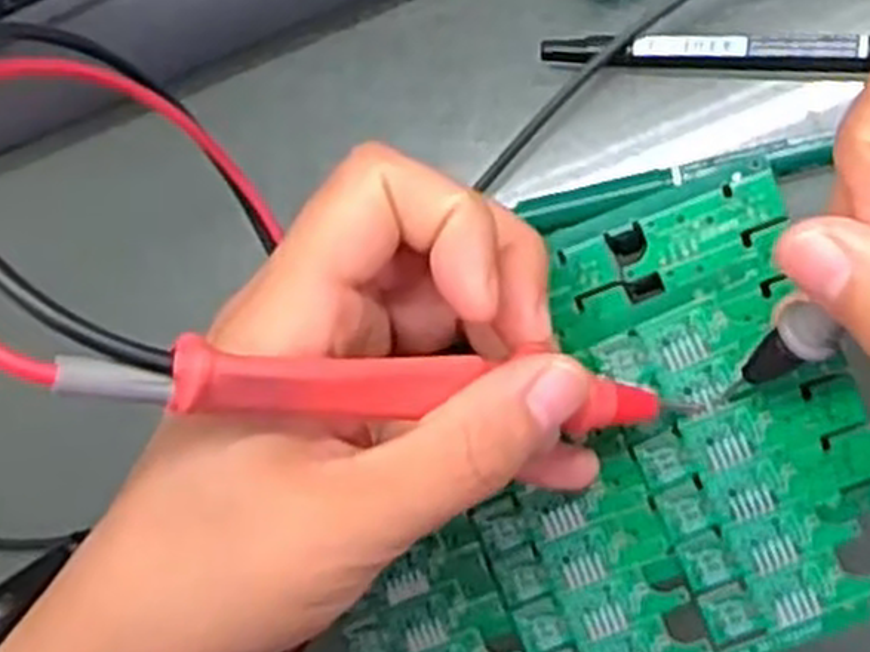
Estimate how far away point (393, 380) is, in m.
0.220
